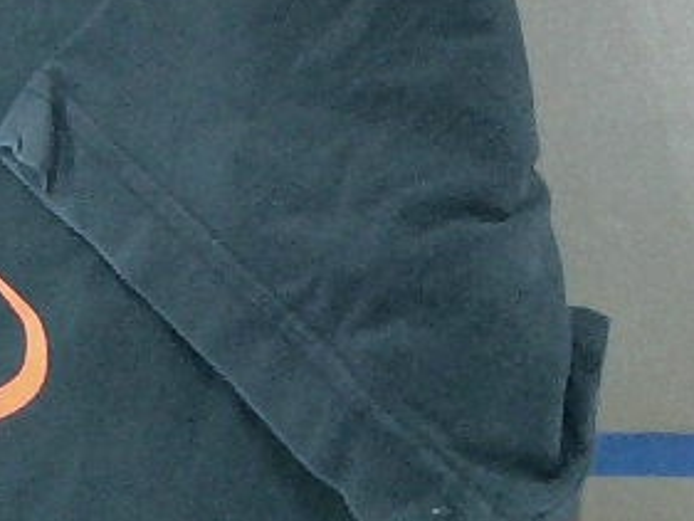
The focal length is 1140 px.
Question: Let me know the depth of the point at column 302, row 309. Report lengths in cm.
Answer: In camera coordinates, the point at column 302, row 309 has a depth of 27.1 cm.

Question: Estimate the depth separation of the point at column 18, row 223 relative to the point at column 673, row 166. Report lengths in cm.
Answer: Compared with the point at column 673, row 166, the point at column 18, row 223 is farther from the lens by 4.6 cm.

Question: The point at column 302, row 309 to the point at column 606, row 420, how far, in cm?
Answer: From the point at column 302, row 309 to the point at column 606, row 420 it is 7.5 cm.

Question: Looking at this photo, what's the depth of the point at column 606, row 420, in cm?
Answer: The estimated depth of the point at column 606, row 420 from the camera is 26.1 cm.

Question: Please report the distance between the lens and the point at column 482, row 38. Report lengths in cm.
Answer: As far as I can tell, the point at column 482, row 38 is 26.4 cm from the camera.

